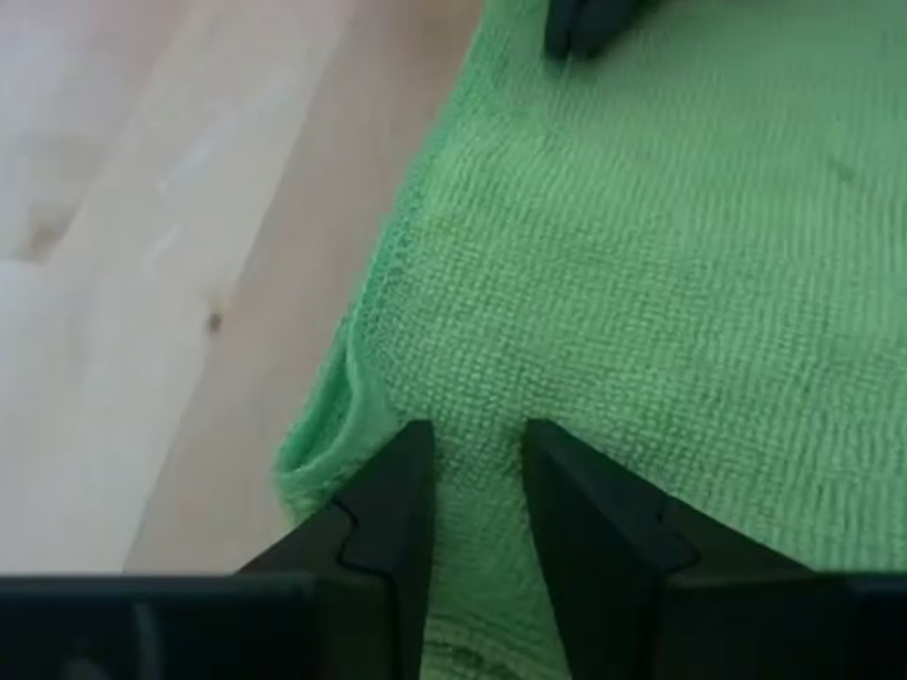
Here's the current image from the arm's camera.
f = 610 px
required lateral move for the green towel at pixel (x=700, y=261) ... Right
Aim at the green towel image vertical direction ... Up
jaw tips to the green towel forward along the tool axis ... 2.1 cm
